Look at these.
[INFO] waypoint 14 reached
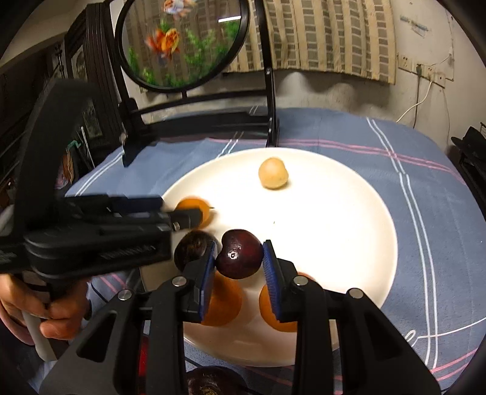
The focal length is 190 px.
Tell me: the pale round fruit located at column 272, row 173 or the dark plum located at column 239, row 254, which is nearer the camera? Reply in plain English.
The dark plum, by the look of it.
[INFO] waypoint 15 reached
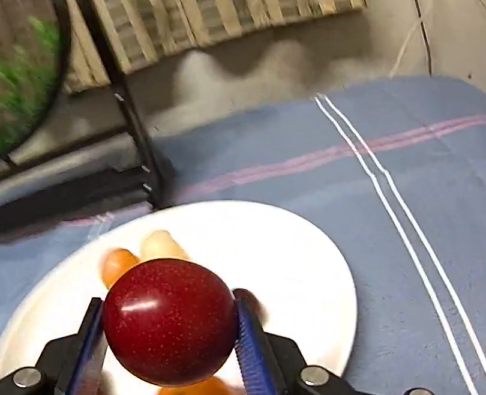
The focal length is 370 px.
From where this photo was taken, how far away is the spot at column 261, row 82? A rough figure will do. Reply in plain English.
Close to 39 inches.
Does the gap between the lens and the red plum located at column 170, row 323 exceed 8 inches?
No
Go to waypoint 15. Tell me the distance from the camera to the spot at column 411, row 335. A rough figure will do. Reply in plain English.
It's 7 inches away.
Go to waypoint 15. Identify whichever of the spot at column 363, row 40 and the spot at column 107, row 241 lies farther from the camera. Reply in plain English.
My answer is the spot at column 363, row 40.
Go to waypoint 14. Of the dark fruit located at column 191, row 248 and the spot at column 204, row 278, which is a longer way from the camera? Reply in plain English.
The more distant is the dark fruit located at column 191, row 248.
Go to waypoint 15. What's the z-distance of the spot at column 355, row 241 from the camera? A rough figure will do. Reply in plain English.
It's roughly 11 inches from the lens.
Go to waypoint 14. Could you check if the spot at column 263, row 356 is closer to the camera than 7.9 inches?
Yes
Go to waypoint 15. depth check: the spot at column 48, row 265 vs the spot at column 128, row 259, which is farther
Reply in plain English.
I think the spot at column 48, row 265.
